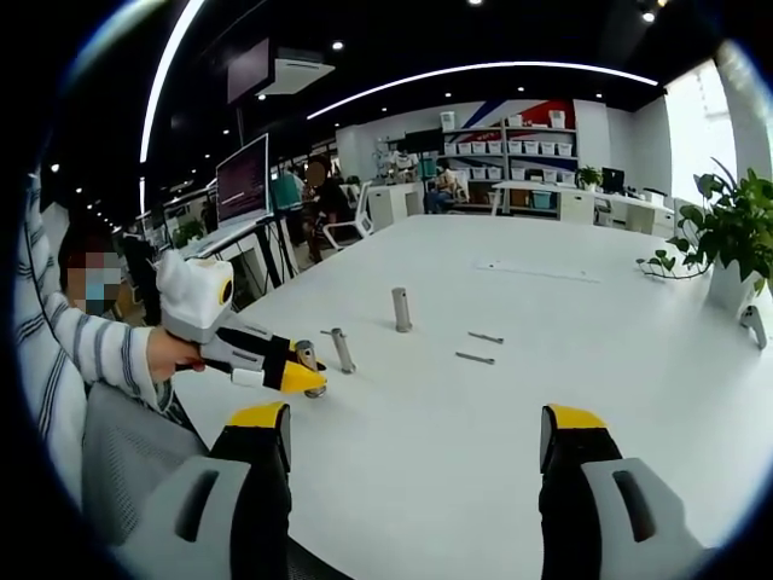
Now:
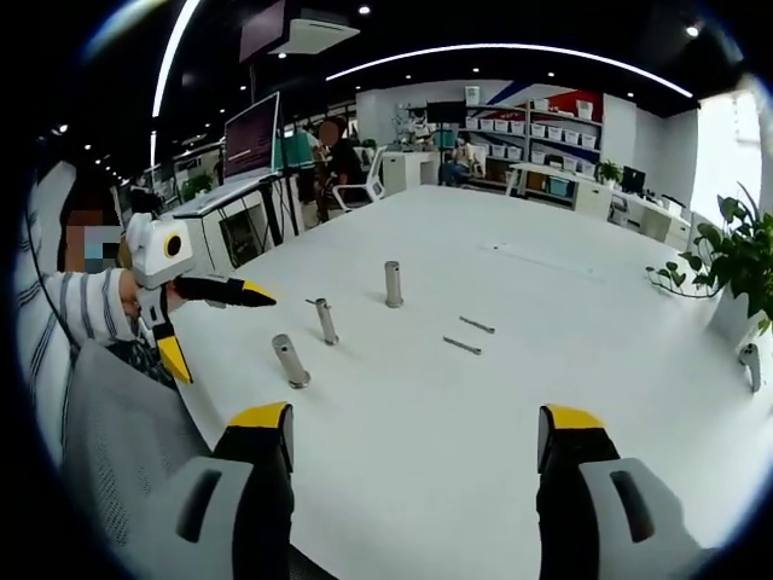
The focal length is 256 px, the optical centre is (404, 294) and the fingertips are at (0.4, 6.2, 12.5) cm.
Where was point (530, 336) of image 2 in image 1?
[535, 341]
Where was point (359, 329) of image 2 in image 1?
[373, 355]
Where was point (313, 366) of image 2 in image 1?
[331, 392]
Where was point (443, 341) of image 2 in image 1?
[455, 356]
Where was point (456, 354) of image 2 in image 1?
[468, 367]
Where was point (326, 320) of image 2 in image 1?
[342, 350]
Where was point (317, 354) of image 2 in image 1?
[335, 382]
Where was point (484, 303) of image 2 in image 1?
[488, 317]
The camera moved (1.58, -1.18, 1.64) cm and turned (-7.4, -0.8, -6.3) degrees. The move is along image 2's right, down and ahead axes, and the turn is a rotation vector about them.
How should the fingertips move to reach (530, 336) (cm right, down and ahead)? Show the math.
Same point in image 1: (535, 341)
Lens distortion: too large to triangulate
Estimated depth ~ 30.2 cm
Right of the camera ~ 16.4 cm
Down from the camera ~ 5.4 cm
Offset = (right, down, depth) - fingertips = (16.4, 5.4, 30.2) - (0.4, 6.2, 12.5) = (16.0, -0.8, 17.7) cm
Would the fingertips close on that exact spot? no
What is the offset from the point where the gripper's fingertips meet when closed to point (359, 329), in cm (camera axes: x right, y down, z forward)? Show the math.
Same point in image 1: (373, 355)
Lens distortion: small
With the camera's turn undone = (373, 355) rotated by (7.4, 0.8, 6.3) degrees = (373, 317)
Parallax in x = 373 - 359 = 14 px
Pixels from centre = 373 - 404 = -31 px
Depth = (focal length * move right - pixels from centre * move ahead) / parallax = (256 * 1.58 - (-31) * 1.64) / 14 = (404.48 - (-50.84)) / 14 = 455.32 / 14 = 32.5 cm
Right of the camera = (x - centre x) * depth / focal length = (359 - 404) * 32.5 / 256 = -5.7 cm
Down from the camera = (y - centre y) * depth / focal length = (329 - 294) * 32.5 / 256 = 4.4 cm
Offset = (right, down, depth) - fingertips = (-5.7, 4.4, 32.5) - (0.4, 6.2, 12.5) = (-6.1, -1.8, 20.0) cm
Would the fingertips close on that exact spot? no
